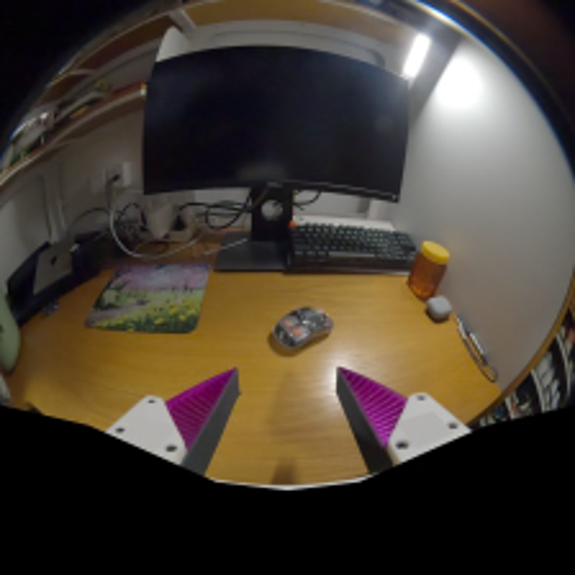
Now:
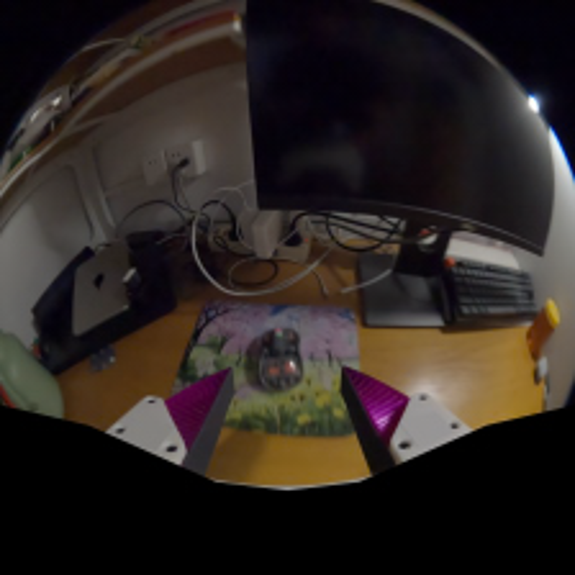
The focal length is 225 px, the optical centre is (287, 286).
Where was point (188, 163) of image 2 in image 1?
[119, 178]
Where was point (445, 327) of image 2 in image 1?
[286, 270]
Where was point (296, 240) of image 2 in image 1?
[181, 225]
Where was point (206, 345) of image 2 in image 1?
[113, 288]
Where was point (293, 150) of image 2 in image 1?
[160, 159]
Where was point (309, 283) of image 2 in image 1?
[185, 252]
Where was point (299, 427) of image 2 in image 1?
[154, 325]
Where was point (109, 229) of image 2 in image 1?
[61, 232]
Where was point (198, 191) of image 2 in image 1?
[124, 199]
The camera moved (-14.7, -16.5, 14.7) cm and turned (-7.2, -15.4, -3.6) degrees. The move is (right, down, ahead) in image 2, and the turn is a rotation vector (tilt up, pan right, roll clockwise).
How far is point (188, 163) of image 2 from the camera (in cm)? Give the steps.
Same point in image 1: (119, 178)
Lens distortion: too large to triangulate
Depth ≈ 42.2 cm
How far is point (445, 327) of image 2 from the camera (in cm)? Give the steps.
Same point in image 1: (286, 270)
Lens distortion: too large to triangulate
Depth ≈ 32.5 cm
